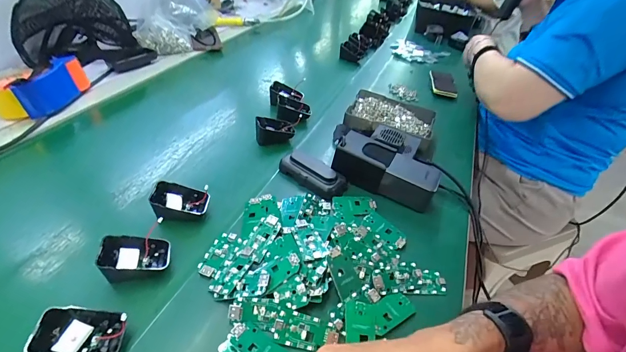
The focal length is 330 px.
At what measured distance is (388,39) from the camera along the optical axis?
1116mm

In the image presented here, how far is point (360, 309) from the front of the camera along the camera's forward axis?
356 millimetres

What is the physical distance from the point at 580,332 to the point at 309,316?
0.254 meters

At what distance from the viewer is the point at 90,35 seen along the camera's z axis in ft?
2.734

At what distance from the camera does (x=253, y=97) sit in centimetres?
114.0

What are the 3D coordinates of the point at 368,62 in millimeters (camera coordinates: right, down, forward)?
(156, -319, 930)

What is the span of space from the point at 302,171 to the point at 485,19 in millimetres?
1231

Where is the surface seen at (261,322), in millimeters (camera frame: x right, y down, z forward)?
(-52, 150, 339)

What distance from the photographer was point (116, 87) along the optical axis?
747 millimetres

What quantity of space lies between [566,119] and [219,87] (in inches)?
33.94

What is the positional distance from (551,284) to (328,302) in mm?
225

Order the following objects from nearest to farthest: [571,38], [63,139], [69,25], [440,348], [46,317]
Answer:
[440,348], [46,317], [571,38], [63,139], [69,25]

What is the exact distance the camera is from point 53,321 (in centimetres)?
29.7

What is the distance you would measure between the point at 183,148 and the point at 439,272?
1.449ft

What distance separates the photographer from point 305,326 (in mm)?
336

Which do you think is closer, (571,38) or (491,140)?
(571,38)

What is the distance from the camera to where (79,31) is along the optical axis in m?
0.833

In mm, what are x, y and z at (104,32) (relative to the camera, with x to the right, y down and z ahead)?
(-521, -359, 830)

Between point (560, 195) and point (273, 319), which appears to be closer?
point (273, 319)

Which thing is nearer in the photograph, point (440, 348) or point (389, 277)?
point (440, 348)

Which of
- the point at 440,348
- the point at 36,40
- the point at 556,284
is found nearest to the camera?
the point at 440,348

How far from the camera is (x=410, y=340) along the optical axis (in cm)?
26.2

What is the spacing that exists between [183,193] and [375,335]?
0.299 meters
